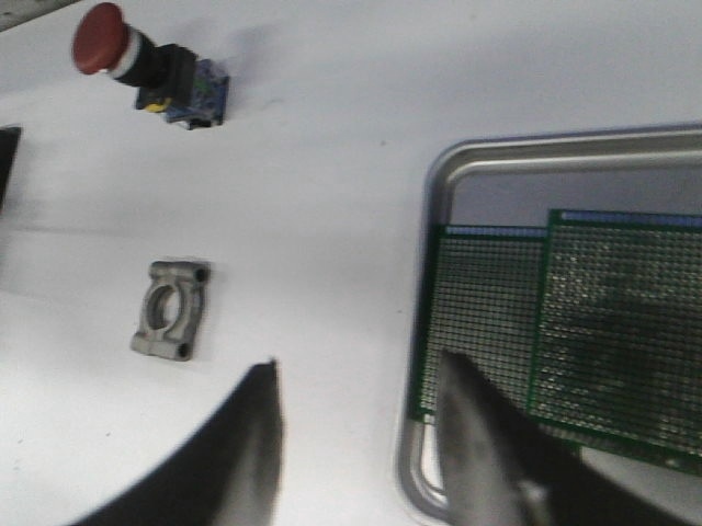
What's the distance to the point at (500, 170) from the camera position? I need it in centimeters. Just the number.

22.0

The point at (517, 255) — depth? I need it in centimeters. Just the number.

20.8

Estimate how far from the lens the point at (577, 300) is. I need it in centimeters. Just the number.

19.3

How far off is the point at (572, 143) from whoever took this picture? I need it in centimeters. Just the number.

20.2

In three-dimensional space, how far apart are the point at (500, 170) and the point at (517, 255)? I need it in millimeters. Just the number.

37

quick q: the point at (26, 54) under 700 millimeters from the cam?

yes

